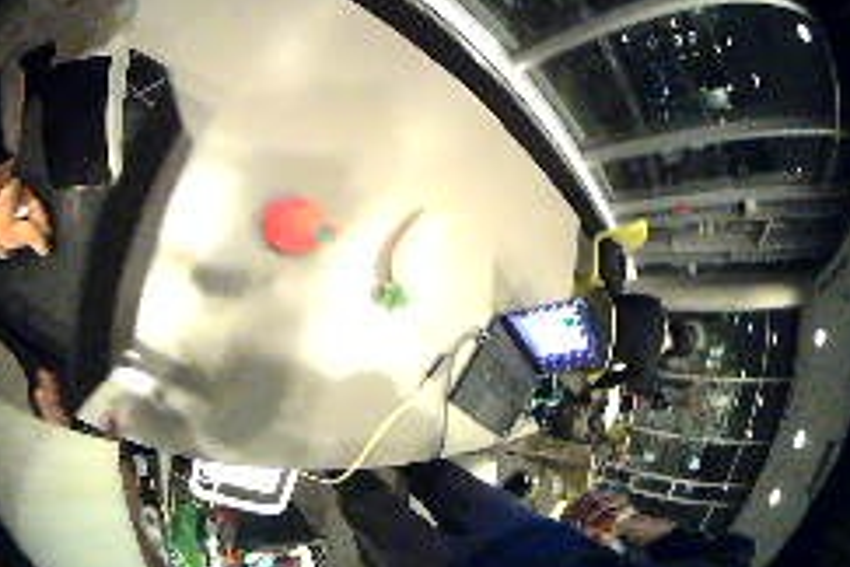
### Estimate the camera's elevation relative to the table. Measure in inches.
The camera is at 16.4 inches.

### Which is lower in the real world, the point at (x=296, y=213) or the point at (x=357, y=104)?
It's the point at (x=357, y=104).

